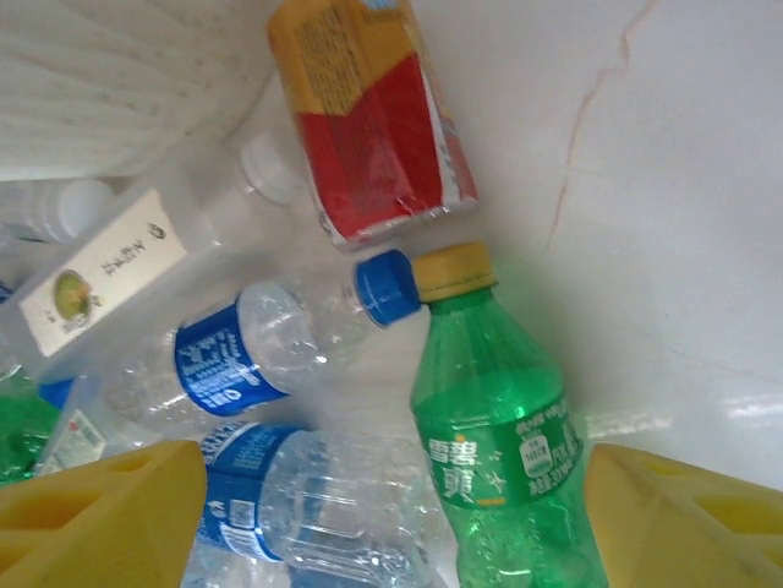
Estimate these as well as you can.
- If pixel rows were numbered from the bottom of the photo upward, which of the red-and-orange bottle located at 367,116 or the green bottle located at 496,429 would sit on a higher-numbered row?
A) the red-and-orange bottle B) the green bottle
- A
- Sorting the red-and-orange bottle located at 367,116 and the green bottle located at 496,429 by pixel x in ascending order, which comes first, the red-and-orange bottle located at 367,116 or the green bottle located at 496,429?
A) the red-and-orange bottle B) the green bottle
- A
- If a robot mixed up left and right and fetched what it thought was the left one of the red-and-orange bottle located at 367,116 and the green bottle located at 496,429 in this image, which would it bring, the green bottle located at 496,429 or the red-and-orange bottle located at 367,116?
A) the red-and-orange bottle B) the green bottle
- B
